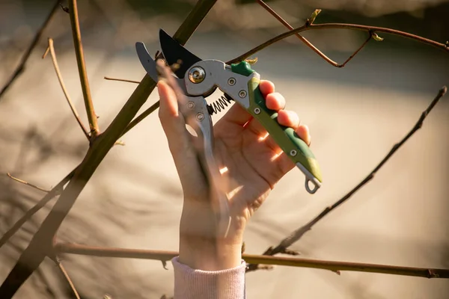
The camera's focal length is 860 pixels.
Which is further into the scene, the spot at (x=175, y=98) or the spot at (x=162, y=158)? Use a full sentence.
From the camera's viewpoint, the farther of the spot at (x=175, y=98) and the spot at (x=162, y=158) is the spot at (x=162, y=158).

how about the pruning shears, is it farther than 1000 millimetres from the camera
Write 1 for yes and 0 for no.
0

In terms of distance from the camera, does the spot at (x=234, y=93) exceed the spot at (x=170, y=211)? Write 1 for yes and 0 for no.
0

distance from camera to the green handle? In millimetres, please. Use a full sentence.
The depth of the green handle is 683 millimetres.

Please give distance of the spot at (x=175, y=98) from the green handle at (x=283, y=137). In millimetres, please. Use a full sentence.
A straight line from the spot at (x=175, y=98) to the green handle at (x=283, y=137) would be 99 millimetres long.

dist the pruning shears at (x=234, y=90) to the spot at (x=162, y=158)? In millimetres, please. Use a full sentence.
Taking depth into account, the pruning shears at (x=234, y=90) and the spot at (x=162, y=158) are 327 millimetres apart.

How far apart are the spot at (x=170, y=211) and the spot at (x=234, y=93) in real space, point to point? In millimetres, please. Use a full sentence.
The 3D distance between the spot at (x=170, y=211) and the spot at (x=234, y=93) comes to 284 millimetres.

